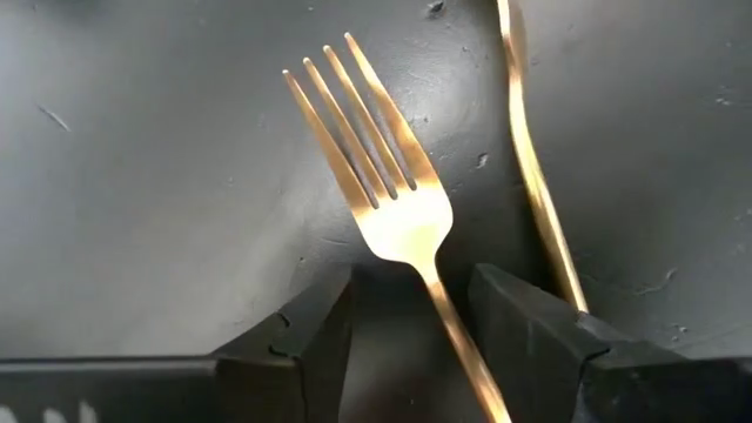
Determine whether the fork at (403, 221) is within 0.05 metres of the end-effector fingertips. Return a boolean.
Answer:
True
